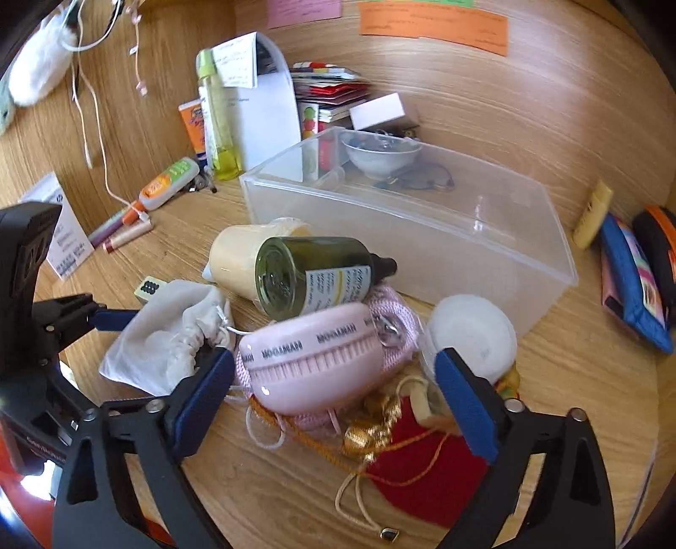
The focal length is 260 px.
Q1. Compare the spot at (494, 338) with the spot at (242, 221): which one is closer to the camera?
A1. the spot at (494, 338)

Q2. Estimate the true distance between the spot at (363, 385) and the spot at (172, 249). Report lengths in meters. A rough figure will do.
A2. 0.26 m

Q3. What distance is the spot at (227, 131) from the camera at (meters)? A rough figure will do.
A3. 0.32 m

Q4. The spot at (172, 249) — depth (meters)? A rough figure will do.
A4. 0.26 m

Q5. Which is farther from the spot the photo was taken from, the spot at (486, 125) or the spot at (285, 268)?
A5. the spot at (486, 125)

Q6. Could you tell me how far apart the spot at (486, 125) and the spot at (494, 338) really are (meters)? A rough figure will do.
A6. 0.30 m

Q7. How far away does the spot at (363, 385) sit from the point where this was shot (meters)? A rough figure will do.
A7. 0.11 m

